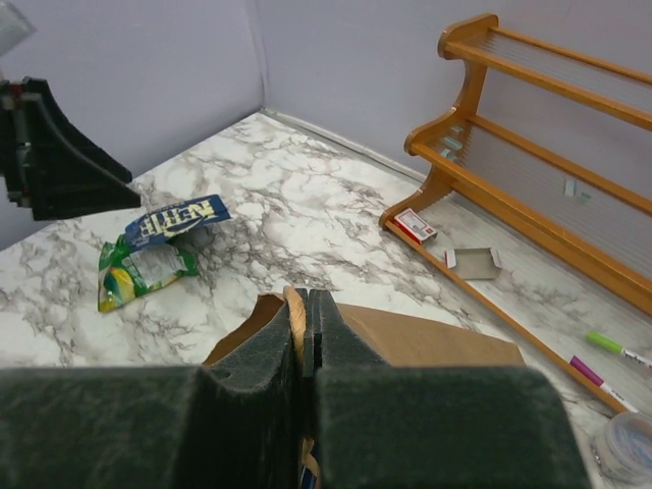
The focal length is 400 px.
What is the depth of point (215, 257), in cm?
66.4
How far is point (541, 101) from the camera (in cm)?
56.7
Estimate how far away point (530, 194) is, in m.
0.563
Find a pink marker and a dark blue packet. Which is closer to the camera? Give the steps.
Pink marker: at (576, 362), depth ≈ 49.6 cm
Dark blue packet: at (168, 221), depth ≈ 56.6 cm
Depths: 49.6 < 56.6
Closer to the camera: pink marker
